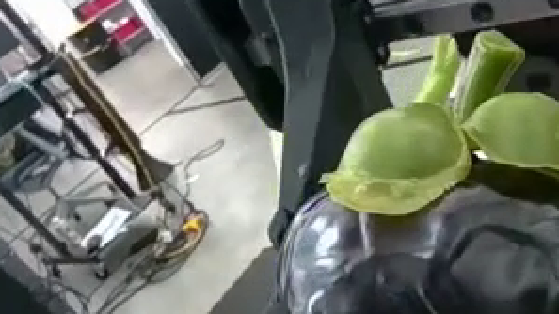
What distance separates the point at (514,290) from the camera? Tell me briefly.
From the viewpoint of this photo, the point at (514,290) is 8 cm away.
What distance separates the point at (108,192) from the camera? Tell me briefly.
From the viewpoint of this photo, the point at (108,192) is 386 cm away.
What distance separates the point at (215,254) from the camera? Tell me briefly.
From the viewpoint of this photo, the point at (215,254) is 287 cm away.
What distance separates the point at (302,78) from the camera? Tell me briefly.
From the viewpoint of this photo, the point at (302,78) is 15 cm away.
What distance separates the point at (164,271) from the camera? Tell me briefly.
From the viewpoint of this photo, the point at (164,271) is 301 cm away.
What distance separates the point at (213,294) from the camera? Tell me briefly.
From the viewpoint of this photo, the point at (213,294) is 256 cm away.
Estimate the camera's range to the point at (234,188). Tell me briefly.
From the lens, the point at (234,188) is about 340 cm away.
